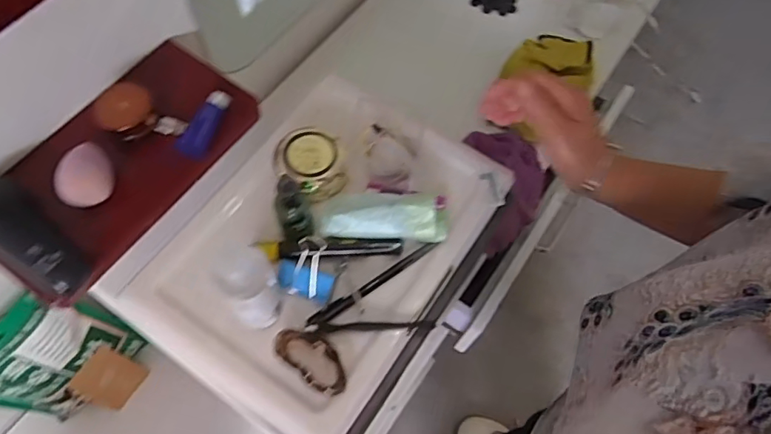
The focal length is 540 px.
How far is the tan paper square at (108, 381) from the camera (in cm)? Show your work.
Edges: (126, 356), (87, 403)
True span ≈ 8.2 cm
Span in the image = √((126 - 87)² + (403 - 356)²) = 61 px
Depth = focal length × true span / span in the image = 540 × 8.2 / 61 = 72.6 cm
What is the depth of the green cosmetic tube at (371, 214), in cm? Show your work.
Edges: (311, 211), (447, 219)
True span ≈ 12.6 cm
Span in the image = √((447 - 311)² + (219 - 211)²) = 136 px
Depth = focal length × true span / span in the image = 540 × 12.6 / 136 = 50.0 cm
